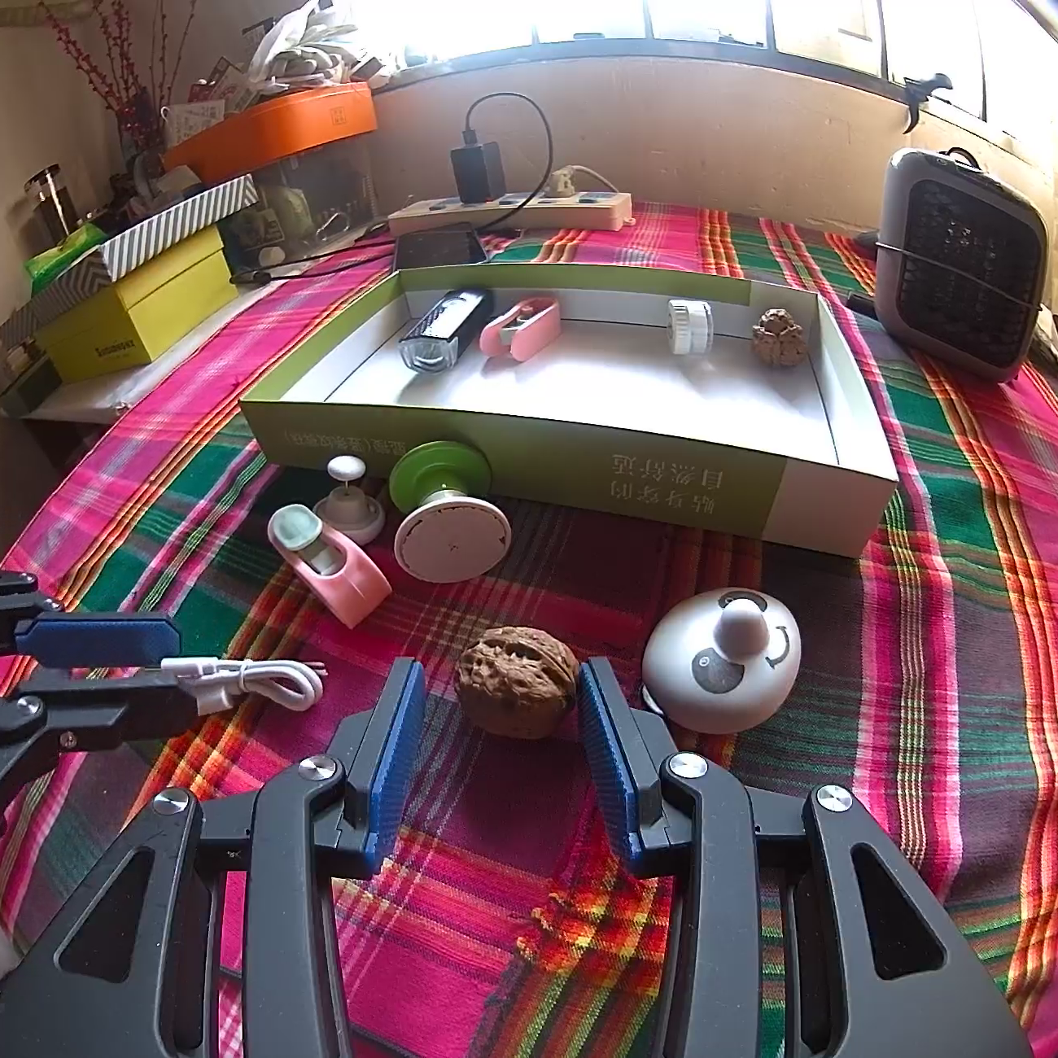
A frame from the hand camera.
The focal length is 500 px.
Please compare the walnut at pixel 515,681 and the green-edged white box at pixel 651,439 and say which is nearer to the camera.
the walnut
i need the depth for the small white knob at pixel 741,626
Looks like 10.3 cm.
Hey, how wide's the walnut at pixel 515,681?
2.8 cm wide.
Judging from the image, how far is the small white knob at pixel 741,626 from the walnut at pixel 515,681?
5.3 cm or so.
